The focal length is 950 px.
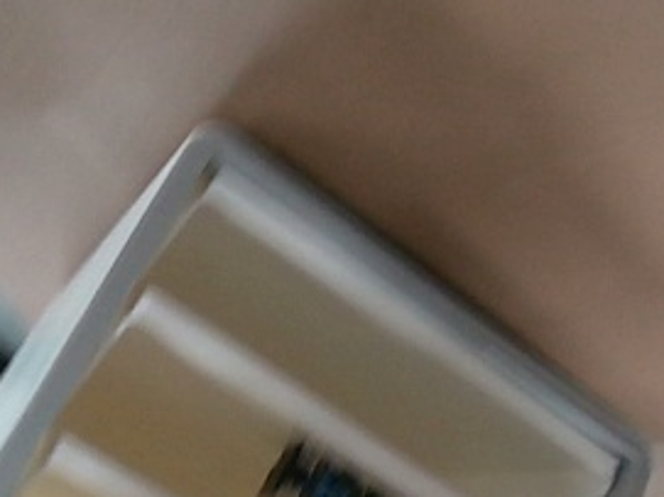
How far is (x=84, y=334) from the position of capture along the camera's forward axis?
363 millimetres

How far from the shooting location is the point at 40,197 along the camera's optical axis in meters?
0.59

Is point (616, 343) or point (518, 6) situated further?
point (616, 343)

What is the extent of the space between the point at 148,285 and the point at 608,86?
7.62 inches

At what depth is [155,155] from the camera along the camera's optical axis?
476 millimetres

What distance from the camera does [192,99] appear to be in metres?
0.42

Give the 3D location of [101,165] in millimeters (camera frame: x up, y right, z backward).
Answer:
(44, -125, -514)

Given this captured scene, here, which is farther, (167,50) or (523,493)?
(523,493)

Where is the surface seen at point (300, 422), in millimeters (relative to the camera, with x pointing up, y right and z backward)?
(-78, -14, -420)

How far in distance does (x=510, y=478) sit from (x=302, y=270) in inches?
6.45

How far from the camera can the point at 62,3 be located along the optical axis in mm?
409

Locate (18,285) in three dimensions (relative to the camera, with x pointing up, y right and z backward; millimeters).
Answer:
(-30, -254, -755)

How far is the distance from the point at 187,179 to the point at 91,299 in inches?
2.64

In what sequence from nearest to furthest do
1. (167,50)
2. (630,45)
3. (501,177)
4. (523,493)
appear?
1. (630,45)
2. (501,177)
3. (167,50)
4. (523,493)

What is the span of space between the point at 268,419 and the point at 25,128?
219mm

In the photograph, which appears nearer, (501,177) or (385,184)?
(501,177)

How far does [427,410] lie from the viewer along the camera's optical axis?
48.3 centimetres

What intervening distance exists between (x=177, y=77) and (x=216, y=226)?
0.07 m

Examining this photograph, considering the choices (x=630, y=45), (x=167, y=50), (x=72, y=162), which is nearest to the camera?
(x=630, y=45)

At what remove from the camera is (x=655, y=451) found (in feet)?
1.59

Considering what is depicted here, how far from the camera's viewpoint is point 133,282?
1.242 ft

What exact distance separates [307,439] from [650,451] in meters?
0.18

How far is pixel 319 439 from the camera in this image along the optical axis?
429mm
